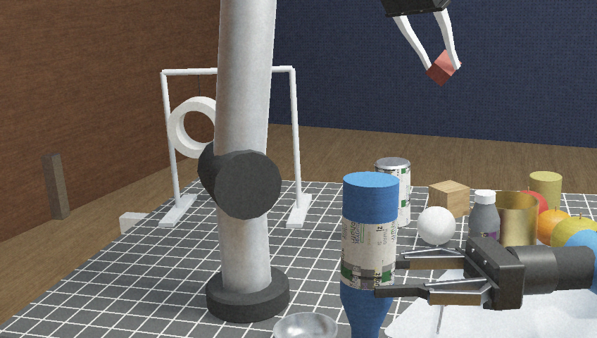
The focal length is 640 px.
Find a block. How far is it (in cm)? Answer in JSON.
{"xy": [441, 69], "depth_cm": 94.0}
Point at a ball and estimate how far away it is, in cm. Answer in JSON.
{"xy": [436, 225], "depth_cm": 107.1}
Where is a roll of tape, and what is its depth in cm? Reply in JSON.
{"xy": [178, 129], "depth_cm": 122.6}
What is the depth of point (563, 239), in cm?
97.6
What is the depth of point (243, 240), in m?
0.879
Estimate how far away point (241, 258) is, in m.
0.888
